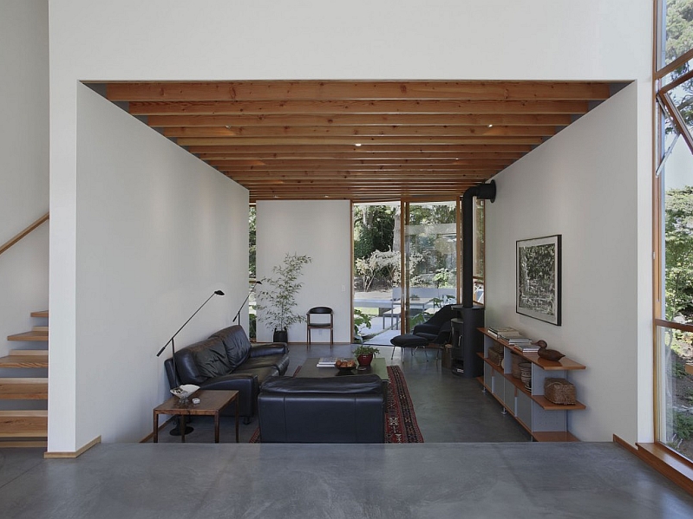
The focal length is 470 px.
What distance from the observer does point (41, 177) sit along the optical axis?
4.74 meters

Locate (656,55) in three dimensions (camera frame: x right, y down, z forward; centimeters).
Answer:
(216, -143, 328)

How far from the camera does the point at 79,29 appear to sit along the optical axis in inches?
134

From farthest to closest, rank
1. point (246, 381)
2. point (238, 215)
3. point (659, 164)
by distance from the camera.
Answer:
point (238, 215) > point (246, 381) > point (659, 164)

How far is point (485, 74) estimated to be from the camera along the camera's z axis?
132 inches

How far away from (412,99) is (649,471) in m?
3.06

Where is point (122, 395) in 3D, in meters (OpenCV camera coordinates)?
(-1.88, 1.14, 4.00)

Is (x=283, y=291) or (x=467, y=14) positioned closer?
(x=467, y=14)

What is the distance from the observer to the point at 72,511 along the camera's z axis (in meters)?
2.60

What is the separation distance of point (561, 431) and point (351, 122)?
3.51 m

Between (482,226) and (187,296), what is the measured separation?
16.0ft

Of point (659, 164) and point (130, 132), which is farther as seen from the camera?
point (130, 132)

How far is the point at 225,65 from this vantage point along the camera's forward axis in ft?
11.1

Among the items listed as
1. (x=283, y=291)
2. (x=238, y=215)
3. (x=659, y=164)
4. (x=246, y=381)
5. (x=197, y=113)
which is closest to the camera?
(x=659, y=164)

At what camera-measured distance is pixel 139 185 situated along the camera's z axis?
14.1 ft

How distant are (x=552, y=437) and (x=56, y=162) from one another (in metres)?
4.68

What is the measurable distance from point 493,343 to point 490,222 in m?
2.06

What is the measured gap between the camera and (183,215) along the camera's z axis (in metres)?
5.37

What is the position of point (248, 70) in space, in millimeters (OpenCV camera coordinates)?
(-699, -1351, 3395)

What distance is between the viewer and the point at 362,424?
142 inches

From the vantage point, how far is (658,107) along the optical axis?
3.24 metres

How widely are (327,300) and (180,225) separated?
483cm

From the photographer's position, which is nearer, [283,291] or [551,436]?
[551,436]
